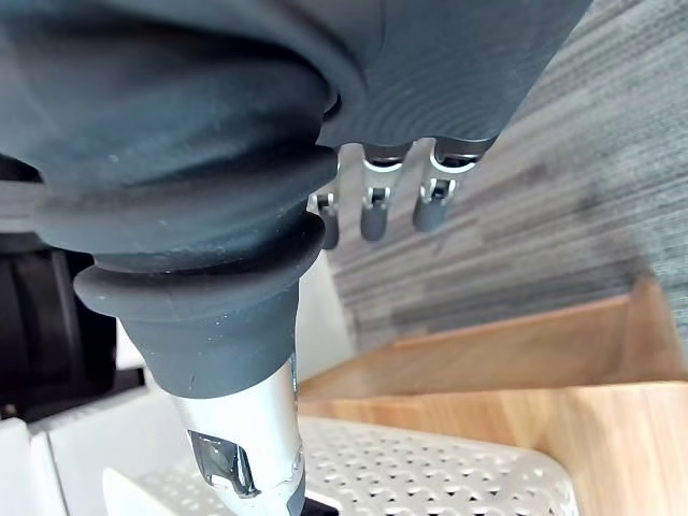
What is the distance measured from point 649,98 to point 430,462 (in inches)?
20.06

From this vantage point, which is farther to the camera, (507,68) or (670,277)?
(670,277)

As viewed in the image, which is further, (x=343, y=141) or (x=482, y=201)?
(x=482, y=201)

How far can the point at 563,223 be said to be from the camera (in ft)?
1.545

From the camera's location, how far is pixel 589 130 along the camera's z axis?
1.436 feet

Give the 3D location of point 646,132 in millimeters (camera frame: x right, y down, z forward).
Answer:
(389, -173, 400)

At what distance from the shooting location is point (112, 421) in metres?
0.416

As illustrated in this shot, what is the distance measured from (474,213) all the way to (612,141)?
0.641 feet

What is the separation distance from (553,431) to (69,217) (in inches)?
9.08

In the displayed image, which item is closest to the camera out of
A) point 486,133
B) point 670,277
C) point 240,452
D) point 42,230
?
point 42,230

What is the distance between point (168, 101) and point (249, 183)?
0.043 ft

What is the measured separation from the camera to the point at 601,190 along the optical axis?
43.8 centimetres

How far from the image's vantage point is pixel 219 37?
3.7 centimetres

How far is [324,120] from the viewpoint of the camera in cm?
7.2

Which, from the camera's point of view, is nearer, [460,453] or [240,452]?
[240,452]

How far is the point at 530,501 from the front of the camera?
0.147 meters

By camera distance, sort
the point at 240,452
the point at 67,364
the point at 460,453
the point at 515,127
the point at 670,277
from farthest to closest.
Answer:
1. the point at 67,364
2. the point at 515,127
3. the point at 670,277
4. the point at 460,453
5. the point at 240,452

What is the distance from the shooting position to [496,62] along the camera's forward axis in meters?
0.062

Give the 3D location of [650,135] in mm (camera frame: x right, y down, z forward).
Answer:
(392, -168, 398)

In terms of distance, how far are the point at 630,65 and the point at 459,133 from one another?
505 millimetres

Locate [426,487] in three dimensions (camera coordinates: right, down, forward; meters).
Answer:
(0.047, 0.112, 0.167)

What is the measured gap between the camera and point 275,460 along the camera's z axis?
0.081 metres
